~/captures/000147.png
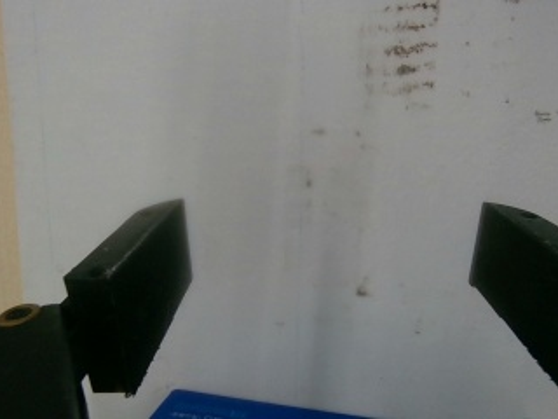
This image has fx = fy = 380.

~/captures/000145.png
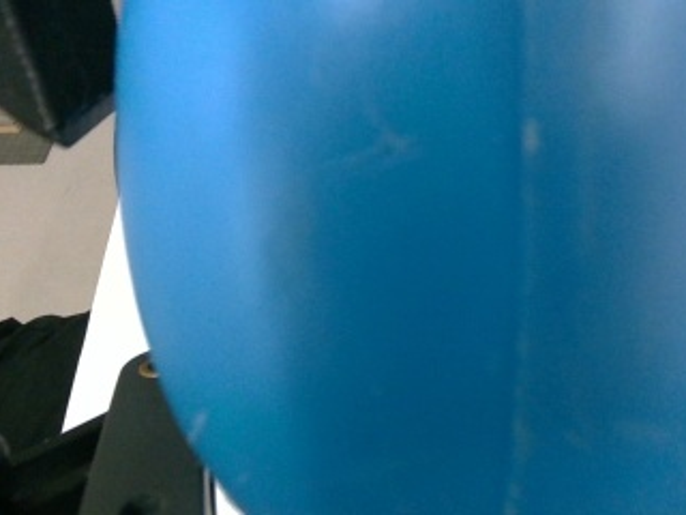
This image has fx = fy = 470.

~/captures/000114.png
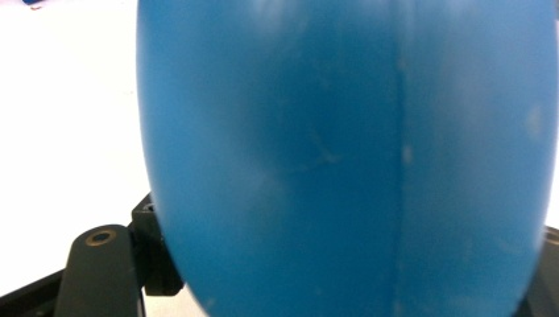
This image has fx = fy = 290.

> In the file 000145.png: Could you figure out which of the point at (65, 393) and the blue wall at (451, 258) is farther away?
The point at (65, 393)
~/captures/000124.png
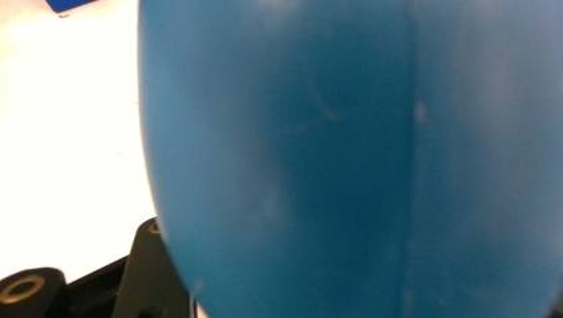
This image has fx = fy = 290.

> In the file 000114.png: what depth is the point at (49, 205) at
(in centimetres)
18.9 centimetres
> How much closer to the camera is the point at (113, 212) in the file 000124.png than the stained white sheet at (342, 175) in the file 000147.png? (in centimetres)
3.7 centimetres
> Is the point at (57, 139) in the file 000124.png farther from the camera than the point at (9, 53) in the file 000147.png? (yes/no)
No
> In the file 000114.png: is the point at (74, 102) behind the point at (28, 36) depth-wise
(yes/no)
No
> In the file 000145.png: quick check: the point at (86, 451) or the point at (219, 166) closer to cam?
The point at (219, 166)
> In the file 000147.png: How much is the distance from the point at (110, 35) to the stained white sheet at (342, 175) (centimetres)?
17.1 centimetres
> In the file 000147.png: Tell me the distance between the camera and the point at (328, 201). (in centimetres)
22.8 centimetres
